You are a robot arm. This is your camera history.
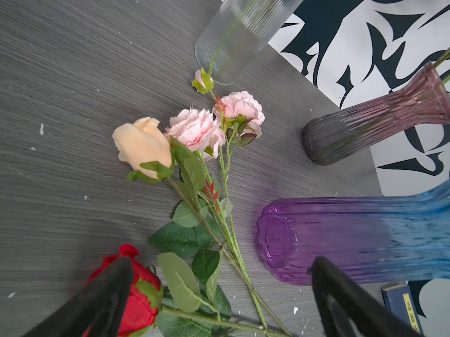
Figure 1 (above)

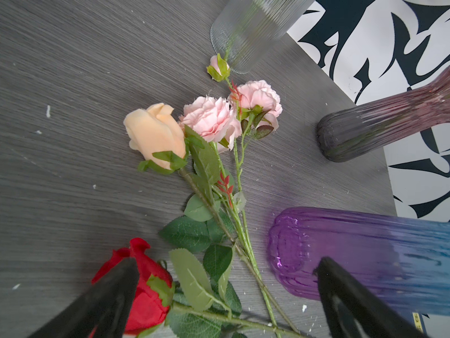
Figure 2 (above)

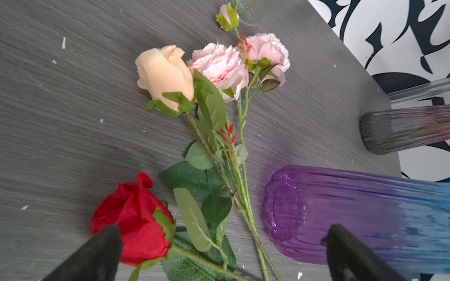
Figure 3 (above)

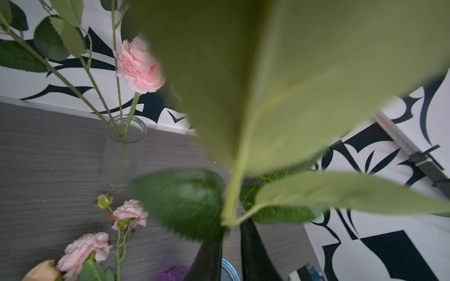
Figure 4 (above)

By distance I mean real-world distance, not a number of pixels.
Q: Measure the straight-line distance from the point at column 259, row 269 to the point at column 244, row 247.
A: 1.2 centimetres
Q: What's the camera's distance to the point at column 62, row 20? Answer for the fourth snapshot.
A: 17.6 centimetres
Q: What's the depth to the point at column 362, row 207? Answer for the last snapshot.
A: 8.0 centimetres
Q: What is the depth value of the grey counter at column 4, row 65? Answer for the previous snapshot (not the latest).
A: 14.7 centimetres
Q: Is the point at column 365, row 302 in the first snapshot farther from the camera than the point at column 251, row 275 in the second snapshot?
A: no
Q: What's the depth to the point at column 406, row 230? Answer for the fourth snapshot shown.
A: 48.4 centimetres
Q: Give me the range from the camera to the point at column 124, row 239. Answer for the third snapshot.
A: 14.5 centimetres
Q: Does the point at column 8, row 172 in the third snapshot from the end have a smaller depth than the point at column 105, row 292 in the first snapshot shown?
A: no
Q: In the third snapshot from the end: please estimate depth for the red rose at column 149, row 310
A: 13.0 centimetres
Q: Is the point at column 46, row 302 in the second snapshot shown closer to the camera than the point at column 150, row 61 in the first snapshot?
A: yes
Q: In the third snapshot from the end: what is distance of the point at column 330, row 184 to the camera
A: 40.3 centimetres
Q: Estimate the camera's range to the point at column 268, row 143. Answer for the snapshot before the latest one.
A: 31.7 centimetres
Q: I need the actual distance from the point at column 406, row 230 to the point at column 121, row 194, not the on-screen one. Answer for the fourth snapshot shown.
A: 84.4 centimetres
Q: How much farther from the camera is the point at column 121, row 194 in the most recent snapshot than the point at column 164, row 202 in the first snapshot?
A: 19.9 centimetres
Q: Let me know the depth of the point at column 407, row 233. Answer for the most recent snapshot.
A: 48.2 centimetres
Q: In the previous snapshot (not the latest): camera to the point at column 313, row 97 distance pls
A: 42.1 centimetres
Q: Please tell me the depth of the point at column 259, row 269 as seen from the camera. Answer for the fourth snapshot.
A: 5.7 centimetres
